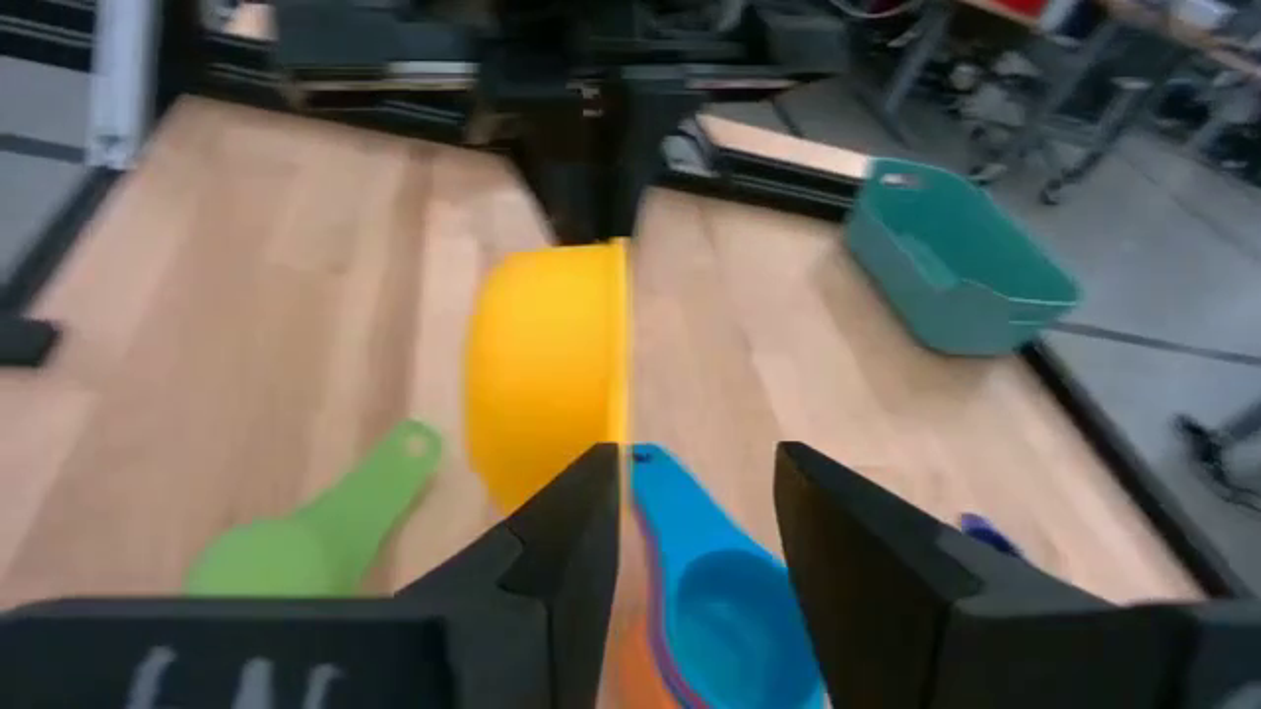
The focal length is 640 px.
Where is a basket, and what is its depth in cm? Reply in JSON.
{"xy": [978, 288], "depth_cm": 48.4}
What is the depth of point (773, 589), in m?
0.272
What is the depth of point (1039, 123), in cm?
315.6
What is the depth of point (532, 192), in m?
0.221
